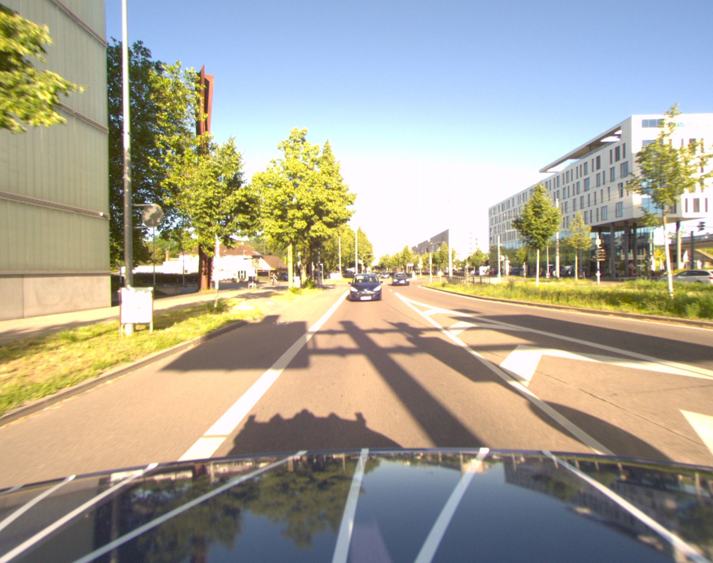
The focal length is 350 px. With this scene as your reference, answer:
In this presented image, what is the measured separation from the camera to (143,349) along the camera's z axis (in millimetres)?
8004

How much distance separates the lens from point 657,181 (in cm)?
1256

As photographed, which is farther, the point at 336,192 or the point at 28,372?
the point at 336,192

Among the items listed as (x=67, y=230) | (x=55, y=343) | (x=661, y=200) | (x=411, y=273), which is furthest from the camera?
(x=411, y=273)

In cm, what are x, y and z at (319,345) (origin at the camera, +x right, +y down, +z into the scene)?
(-85, 148, 837)

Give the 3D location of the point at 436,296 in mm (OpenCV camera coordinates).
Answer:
(5032, 908, 21762)

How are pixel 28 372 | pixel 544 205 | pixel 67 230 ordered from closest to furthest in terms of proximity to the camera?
pixel 28 372 → pixel 67 230 → pixel 544 205

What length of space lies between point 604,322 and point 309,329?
8.41 m

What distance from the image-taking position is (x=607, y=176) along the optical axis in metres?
66.5

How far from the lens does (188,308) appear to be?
15818 millimetres

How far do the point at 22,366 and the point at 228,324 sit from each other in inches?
210

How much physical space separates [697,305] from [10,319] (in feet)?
65.1

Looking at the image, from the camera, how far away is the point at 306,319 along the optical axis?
13.4m

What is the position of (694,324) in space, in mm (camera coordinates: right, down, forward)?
(8164, 1030, 8297)

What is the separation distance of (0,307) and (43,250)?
92.6 inches

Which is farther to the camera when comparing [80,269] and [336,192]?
[336,192]

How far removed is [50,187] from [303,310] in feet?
33.4

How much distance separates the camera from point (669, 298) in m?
11.9

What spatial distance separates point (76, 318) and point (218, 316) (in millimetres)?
4576

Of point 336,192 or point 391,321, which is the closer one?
point 391,321

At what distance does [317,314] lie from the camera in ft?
48.4

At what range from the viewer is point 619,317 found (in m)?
9.91

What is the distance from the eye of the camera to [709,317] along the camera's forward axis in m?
8.45
